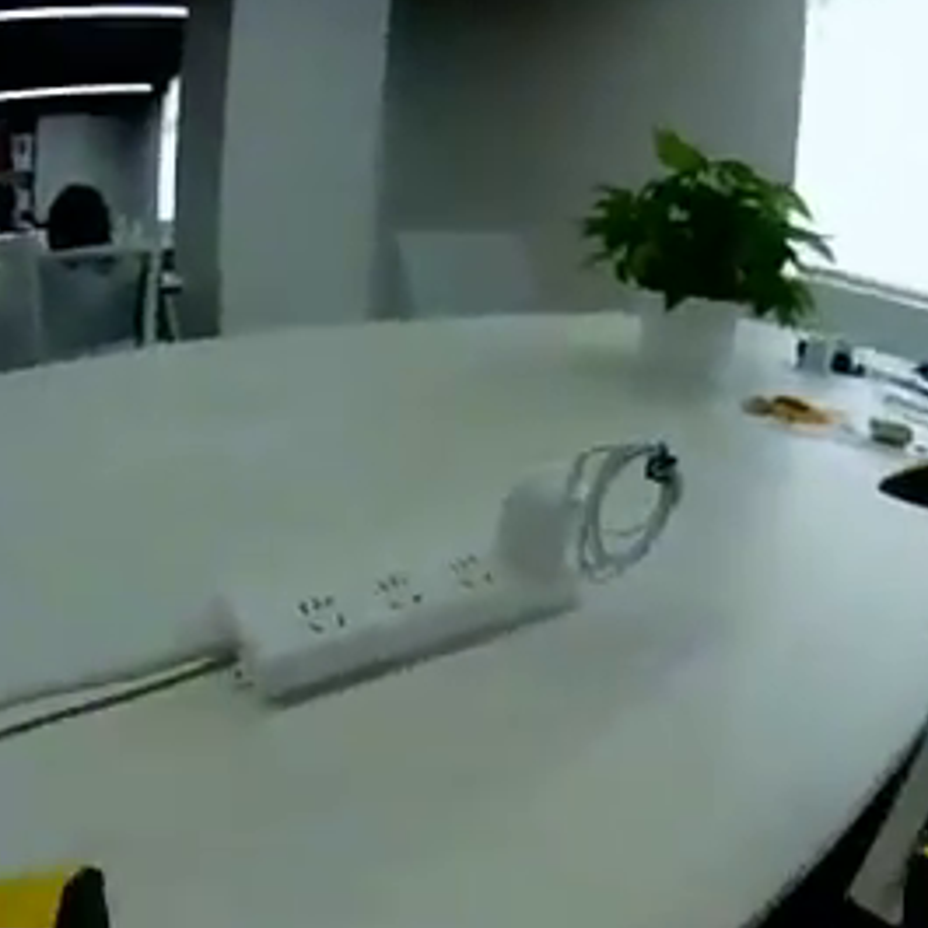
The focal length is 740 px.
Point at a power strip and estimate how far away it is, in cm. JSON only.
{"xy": [320, 635], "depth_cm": 35.4}
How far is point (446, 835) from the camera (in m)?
0.27
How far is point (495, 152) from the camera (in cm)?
320.1
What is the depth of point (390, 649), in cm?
37.4
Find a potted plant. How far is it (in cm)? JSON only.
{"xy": [716, 239], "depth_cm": 95.1}
